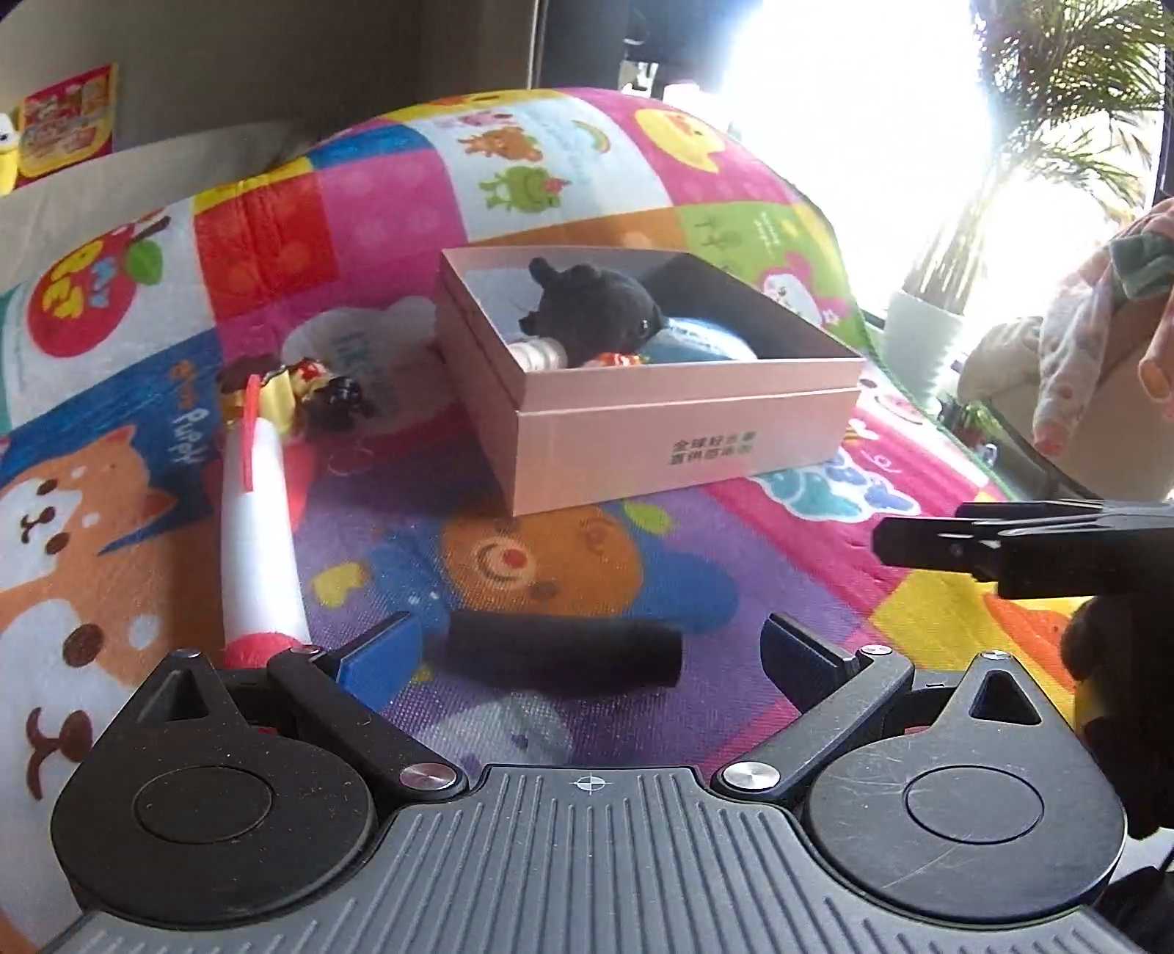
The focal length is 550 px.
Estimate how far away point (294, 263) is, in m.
0.33
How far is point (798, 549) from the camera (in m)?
0.24
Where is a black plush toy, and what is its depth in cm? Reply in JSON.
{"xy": [593, 310], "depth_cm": 30.8}
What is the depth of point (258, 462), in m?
0.20
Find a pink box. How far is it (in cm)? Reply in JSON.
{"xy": [572, 435], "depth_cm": 22.6}
